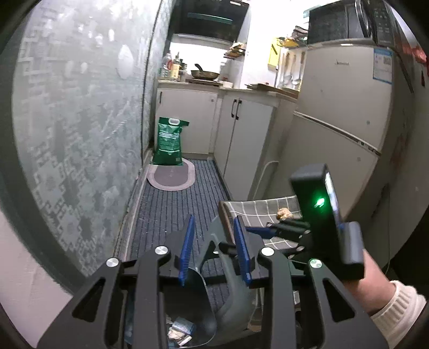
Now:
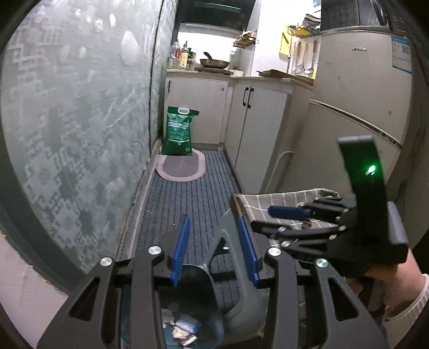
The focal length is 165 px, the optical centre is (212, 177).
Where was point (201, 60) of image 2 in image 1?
[192, 72]
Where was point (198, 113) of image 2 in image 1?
[188, 123]
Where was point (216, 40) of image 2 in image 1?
[207, 51]
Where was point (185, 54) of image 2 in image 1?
[177, 65]
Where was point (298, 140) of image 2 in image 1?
[283, 150]
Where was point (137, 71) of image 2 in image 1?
[132, 83]
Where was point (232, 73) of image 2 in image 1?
[221, 84]
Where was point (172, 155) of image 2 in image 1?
[163, 165]
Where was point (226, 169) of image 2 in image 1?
[215, 179]
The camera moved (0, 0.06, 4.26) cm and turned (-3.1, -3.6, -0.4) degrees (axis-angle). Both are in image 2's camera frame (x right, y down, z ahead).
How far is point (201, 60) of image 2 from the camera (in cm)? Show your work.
In image 1: (192, 72)
Lens distortion: too large to triangulate
Estimated depth ≈ 135.2 cm
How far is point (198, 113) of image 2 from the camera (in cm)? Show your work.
In image 1: (188, 123)
Lens distortion: too large to triangulate
Estimated depth ≈ 137.2 cm
